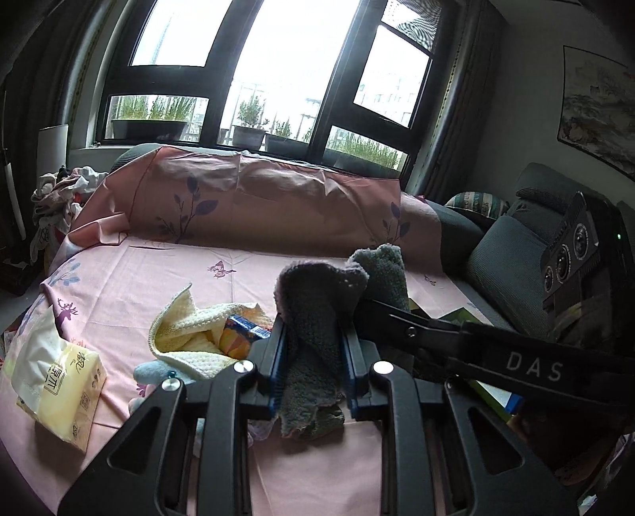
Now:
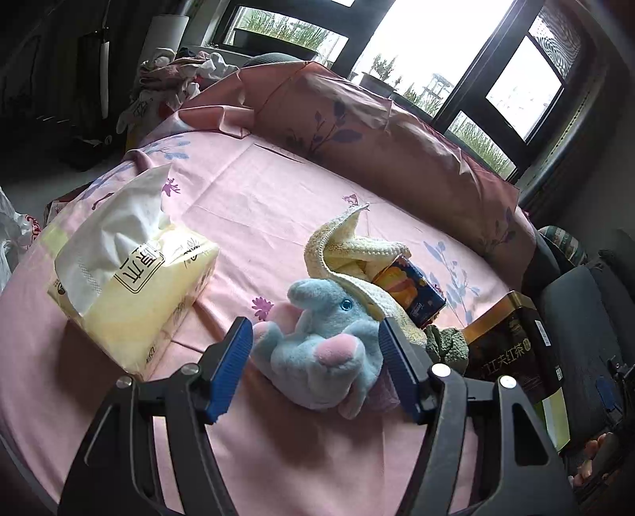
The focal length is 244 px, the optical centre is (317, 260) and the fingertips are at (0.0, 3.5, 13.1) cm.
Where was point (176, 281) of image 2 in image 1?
[74, 383]
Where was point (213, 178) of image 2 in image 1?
[99, 292]
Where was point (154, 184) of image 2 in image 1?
[47, 323]
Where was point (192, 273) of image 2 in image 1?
[84, 376]
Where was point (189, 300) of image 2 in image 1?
[92, 394]
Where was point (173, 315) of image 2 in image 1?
[81, 405]
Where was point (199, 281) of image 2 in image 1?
[92, 380]
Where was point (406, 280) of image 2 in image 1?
[237, 336]
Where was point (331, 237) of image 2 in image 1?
[161, 324]
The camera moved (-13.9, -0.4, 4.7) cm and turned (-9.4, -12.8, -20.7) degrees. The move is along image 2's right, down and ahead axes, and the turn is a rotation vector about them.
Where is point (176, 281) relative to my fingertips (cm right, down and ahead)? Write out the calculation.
Same point in image 1: (74, 383)
Lens distortion: too large to triangulate
Depth by eye ≈ 14.1 cm
Right of the camera ≈ -9.4 cm
Down from the camera ≈ 1.4 cm
From the fingertips = (right, down, depth) - fingertips = (-9.4, 1.4, 14.1) - (0.0, 3.5, 13.1) = (-9.4, -2.1, 1.0) cm
Is that point where the fingertips would close? no
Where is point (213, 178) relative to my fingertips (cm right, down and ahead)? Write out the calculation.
Same point in image 1: (99, 292)
Lens distortion: too large to triangulate
Depth by eye ≈ 30.3 cm
Right of the camera ≈ -14.5 cm
Down from the camera ≈ -11.4 cm
From the fingertips = (right, down, depth) - fingertips = (-14.5, -11.4, 30.3) - (0.0, 3.5, 13.1) = (-14.5, -14.9, 17.2) cm
Is that point where the fingertips would close? no
